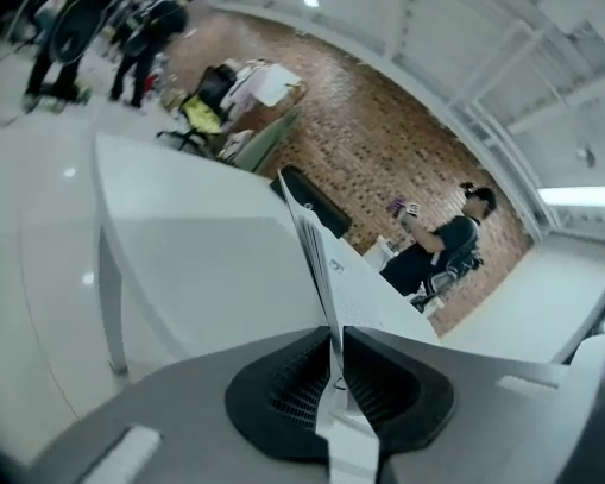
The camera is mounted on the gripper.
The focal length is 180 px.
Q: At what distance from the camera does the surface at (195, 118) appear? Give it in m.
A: 1.63
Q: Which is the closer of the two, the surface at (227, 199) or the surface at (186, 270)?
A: surface at (186, 270)
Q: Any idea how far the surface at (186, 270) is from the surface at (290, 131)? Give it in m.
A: 2.58
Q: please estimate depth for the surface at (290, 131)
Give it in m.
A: 2.23
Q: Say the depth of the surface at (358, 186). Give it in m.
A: 2.06
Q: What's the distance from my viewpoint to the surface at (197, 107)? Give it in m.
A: 1.66
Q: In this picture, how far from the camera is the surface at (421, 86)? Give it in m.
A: 1.52
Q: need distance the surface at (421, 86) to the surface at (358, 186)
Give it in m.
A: 1.63
